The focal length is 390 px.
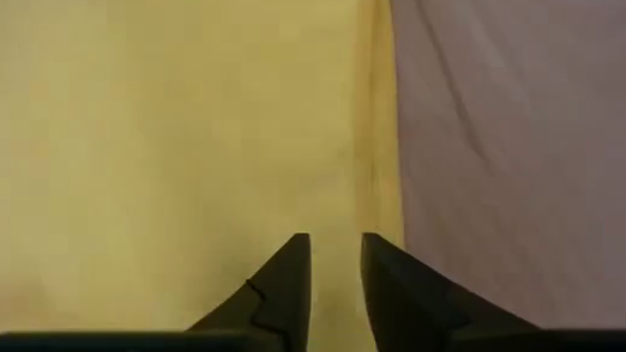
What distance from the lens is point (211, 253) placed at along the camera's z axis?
0.145m

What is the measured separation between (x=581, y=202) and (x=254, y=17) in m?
0.137

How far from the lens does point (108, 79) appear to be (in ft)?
0.537

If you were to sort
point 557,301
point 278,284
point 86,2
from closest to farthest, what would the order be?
point 278,284
point 557,301
point 86,2

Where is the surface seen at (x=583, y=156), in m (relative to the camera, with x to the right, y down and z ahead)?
(0.090, -0.007, 0.132)

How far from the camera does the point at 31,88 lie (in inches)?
6.65

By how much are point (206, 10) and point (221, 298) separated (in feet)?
0.385

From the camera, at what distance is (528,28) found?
0.141 metres

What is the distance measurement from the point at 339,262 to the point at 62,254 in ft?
0.372

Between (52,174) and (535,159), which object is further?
(52,174)

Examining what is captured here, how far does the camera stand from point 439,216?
0.446 ft

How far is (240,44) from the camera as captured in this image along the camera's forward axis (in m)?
0.157

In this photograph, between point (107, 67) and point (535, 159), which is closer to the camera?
point (535, 159)

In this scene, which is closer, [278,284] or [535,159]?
[278,284]

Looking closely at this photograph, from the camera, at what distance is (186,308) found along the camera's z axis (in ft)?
0.471

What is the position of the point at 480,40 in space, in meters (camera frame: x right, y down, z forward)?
(0.061, -0.049, 0.143)

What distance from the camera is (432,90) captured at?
0.143 meters

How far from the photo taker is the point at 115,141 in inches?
6.25

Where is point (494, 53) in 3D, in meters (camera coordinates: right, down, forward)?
(0.065, -0.044, 0.141)

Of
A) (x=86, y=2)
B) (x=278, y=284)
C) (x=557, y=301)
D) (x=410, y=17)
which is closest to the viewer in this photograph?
(x=278, y=284)

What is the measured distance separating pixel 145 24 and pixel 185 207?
0.082 metres

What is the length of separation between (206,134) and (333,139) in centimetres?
5.0

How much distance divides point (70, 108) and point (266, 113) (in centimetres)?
8.8
